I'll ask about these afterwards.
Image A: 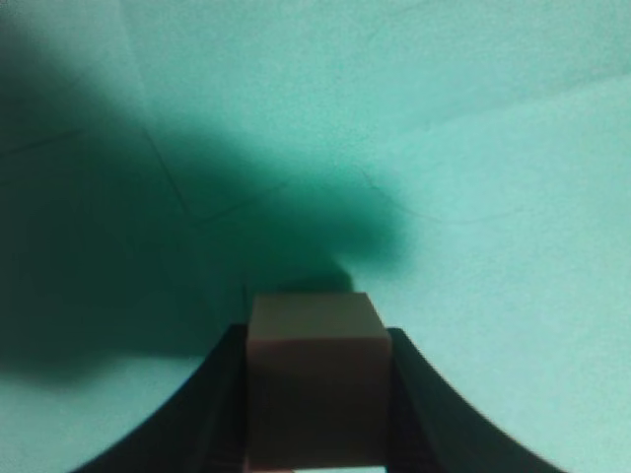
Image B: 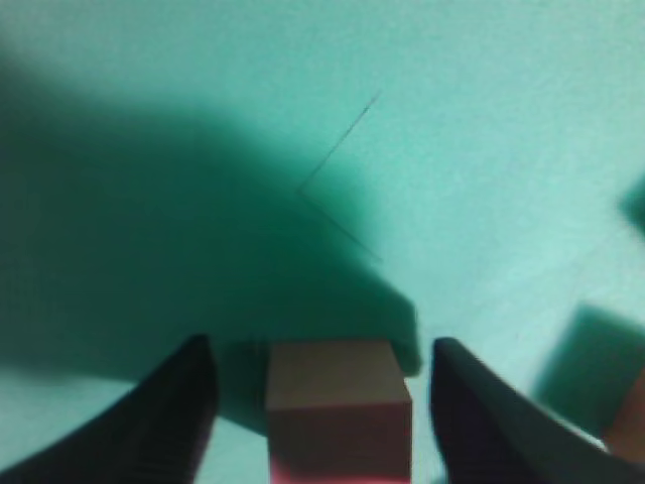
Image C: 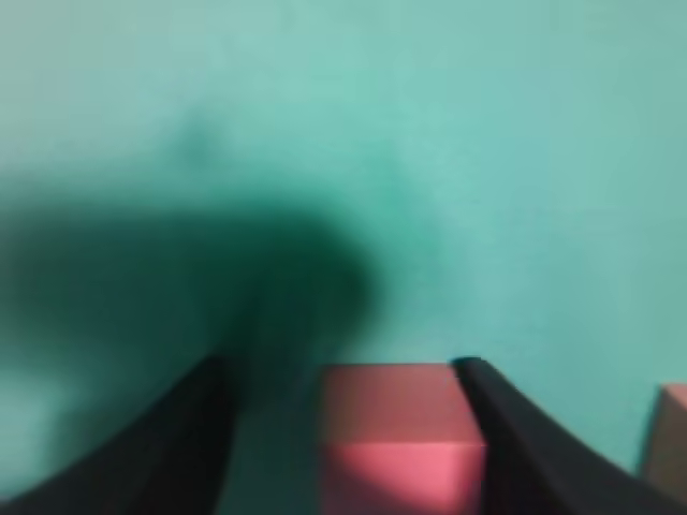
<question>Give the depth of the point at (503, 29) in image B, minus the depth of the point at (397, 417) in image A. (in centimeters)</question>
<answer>2.2cm</answer>
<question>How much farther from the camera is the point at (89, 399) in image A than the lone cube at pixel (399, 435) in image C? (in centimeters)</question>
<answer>3.7cm</answer>
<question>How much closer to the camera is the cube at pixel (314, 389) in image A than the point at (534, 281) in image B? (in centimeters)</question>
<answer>2.8cm</answer>
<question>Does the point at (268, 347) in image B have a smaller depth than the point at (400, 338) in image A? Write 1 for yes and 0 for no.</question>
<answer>0</answer>
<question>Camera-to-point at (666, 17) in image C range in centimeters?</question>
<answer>approximately 10.2cm</answer>
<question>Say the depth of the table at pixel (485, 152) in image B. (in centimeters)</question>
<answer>approximately 12.1cm</answer>
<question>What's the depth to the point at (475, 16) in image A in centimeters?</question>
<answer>approximately 12.6cm</answer>
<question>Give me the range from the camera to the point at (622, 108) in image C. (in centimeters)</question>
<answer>approximately 10.7cm</answer>
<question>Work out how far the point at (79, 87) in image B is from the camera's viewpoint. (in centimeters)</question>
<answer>approximately 11.6cm</answer>
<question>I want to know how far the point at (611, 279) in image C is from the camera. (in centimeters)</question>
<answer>approximately 11.6cm</answer>
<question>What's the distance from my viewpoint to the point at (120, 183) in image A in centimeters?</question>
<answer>approximately 12.6cm</answer>
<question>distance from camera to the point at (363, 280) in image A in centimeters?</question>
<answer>approximately 13.5cm</answer>
